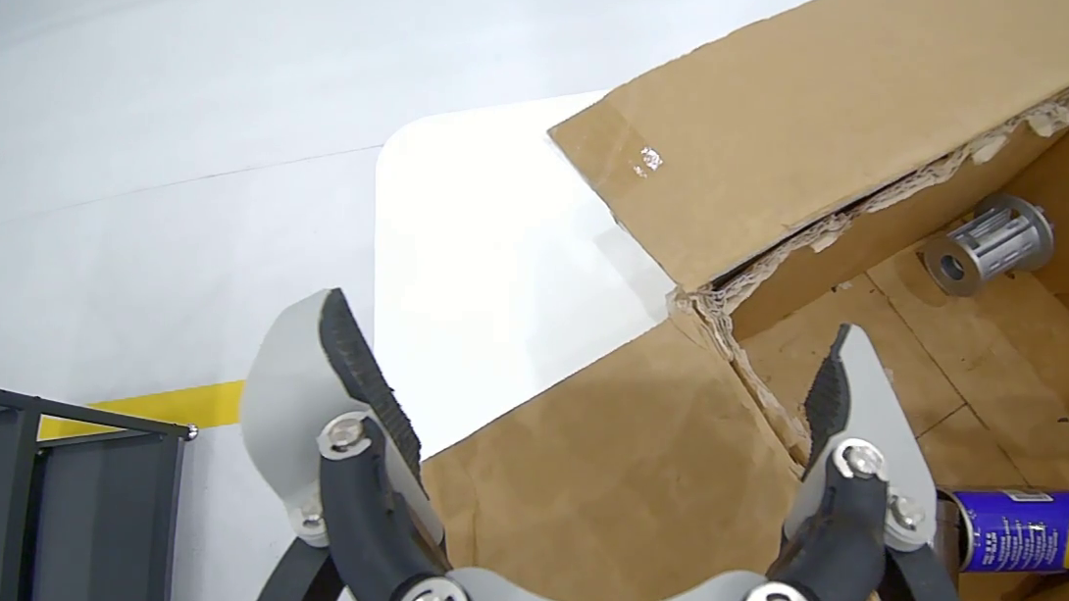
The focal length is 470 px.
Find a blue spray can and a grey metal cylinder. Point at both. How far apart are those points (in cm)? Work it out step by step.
Blue spray can: pixel (1031, 528), depth ≈ 23.1 cm
Grey metal cylinder: pixel (992, 249), depth ≈ 28.9 cm
Gap in the image plane ≈ 15.5 cm
Depth gap = 28.9 - 23.1 = 5.8 cm
Total distance = √(gap in the image plane² + depth gap²) = √(15.5² + 5.8²) = 16.5 cm
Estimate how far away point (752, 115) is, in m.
0.194
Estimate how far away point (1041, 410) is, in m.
0.295
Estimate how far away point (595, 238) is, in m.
0.350
